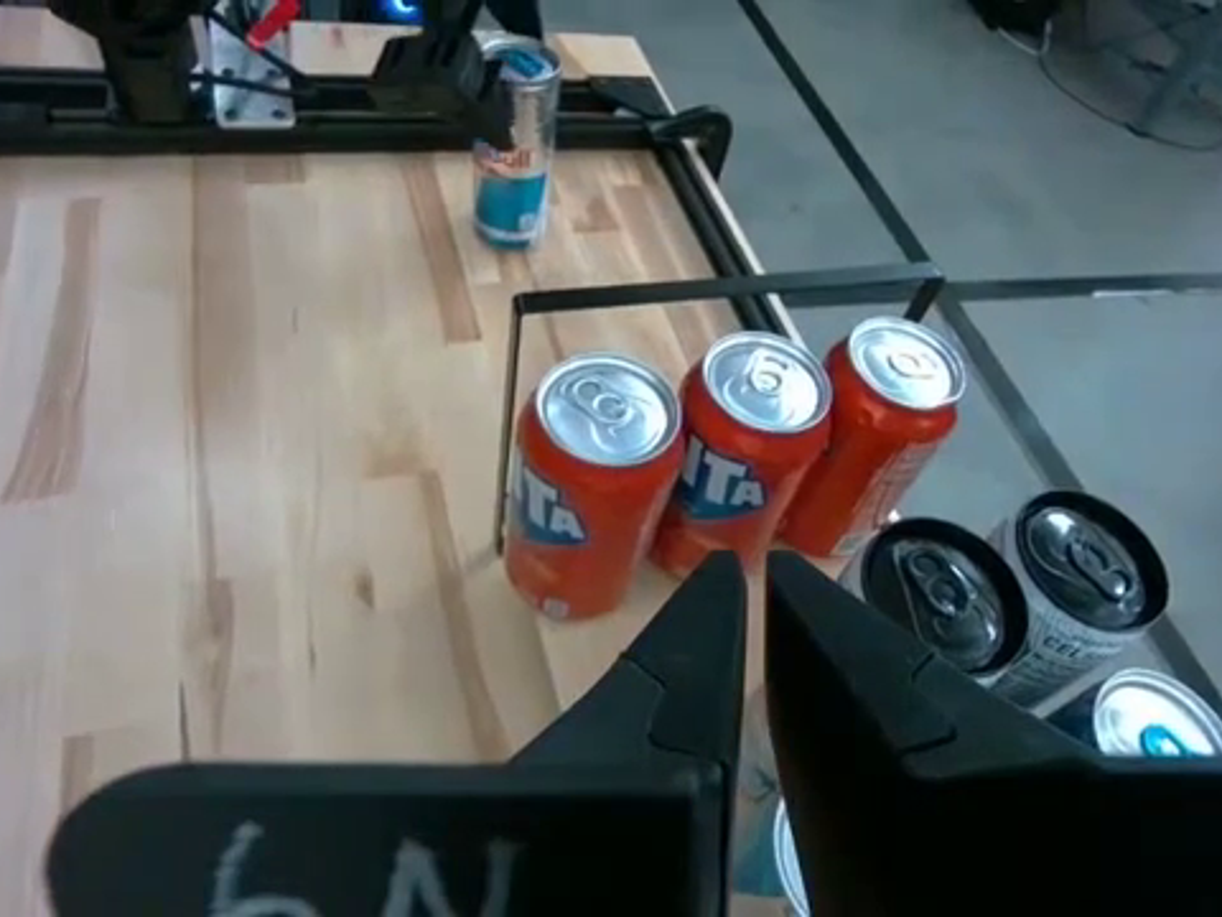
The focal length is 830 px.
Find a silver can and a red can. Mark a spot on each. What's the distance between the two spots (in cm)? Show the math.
Silver can: at (1080, 556), depth: about 27.4 cm
Red can: at (599, 421), depth: about 30.5 cm
Offset in the image plane: about 16.9 cm
Depth offset = 30.5 - 27.4 = 3.1 cm
Straight-line distance = sqrt(offset in the image plane^2 + depth offset^2) = sqrt(16.9^2 + 3.1^2) = 17.2 cm
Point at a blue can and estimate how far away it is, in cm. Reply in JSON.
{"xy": [515, 169], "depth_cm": 53.8}
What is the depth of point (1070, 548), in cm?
27.5
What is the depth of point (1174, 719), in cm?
26.6
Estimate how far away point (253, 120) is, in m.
0.585
